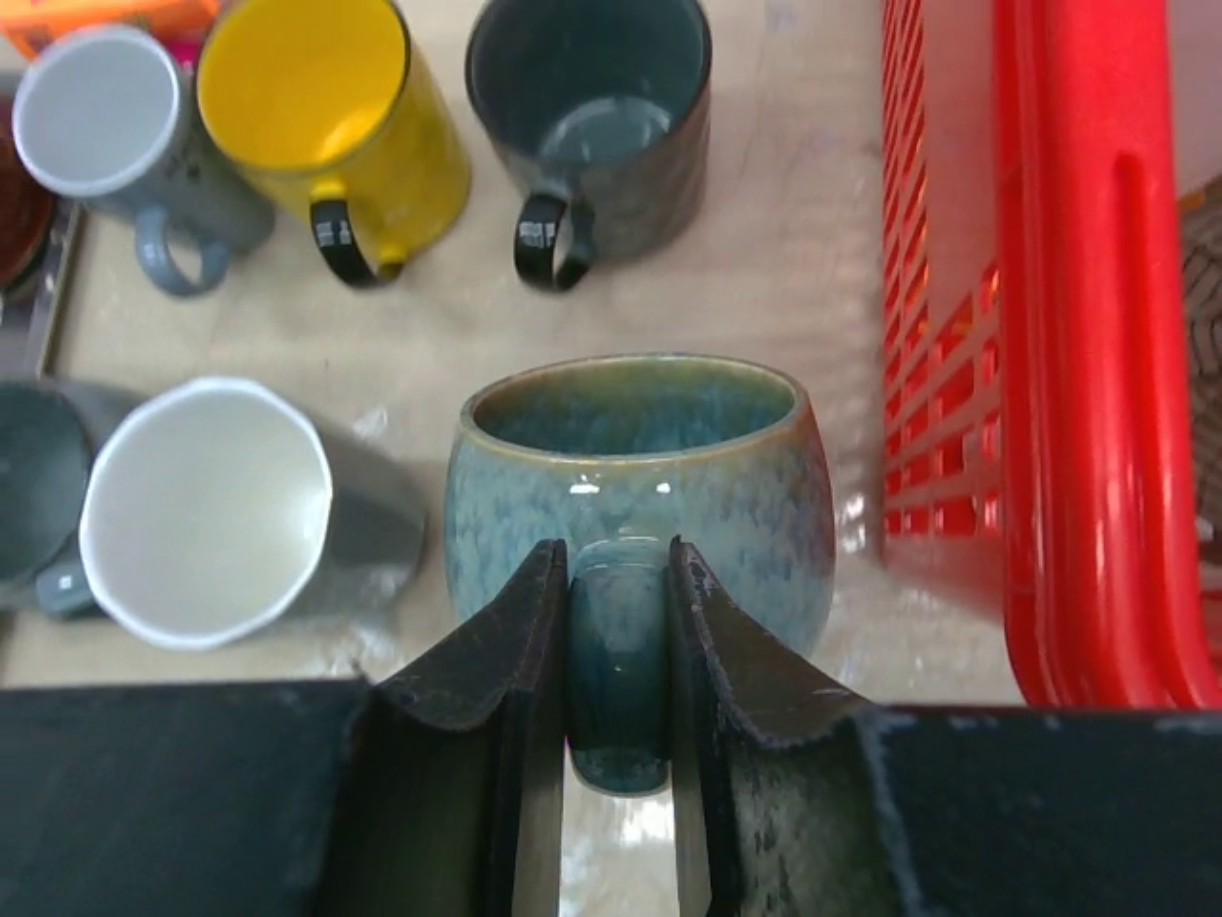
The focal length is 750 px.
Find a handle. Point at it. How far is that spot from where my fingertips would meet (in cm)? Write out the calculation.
Where the fingertips would meet: at (619, 560), depth ≈ 14.9 cm
Handle: at (545, 211), depth ≈ 26.8 cm
Ahead = object depth − fingertip depth = 26.8 − 14.9 = 11.9 cm
Right of the fingertips ≈ -2.8 cm
Down from the fingertips ≈ -11.0 cm
Total distance = √(ahead² + right² + down²) = √(11.9² + (-2.8)² + (-11.0)²) = 16.4 cm
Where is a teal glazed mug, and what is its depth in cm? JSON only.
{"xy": [669, 411], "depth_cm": 23.2}
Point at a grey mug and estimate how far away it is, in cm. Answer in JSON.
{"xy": [58, 425], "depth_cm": 27.2}
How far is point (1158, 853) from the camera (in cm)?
3.0
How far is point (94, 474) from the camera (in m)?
0.233
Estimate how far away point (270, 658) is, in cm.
33.4
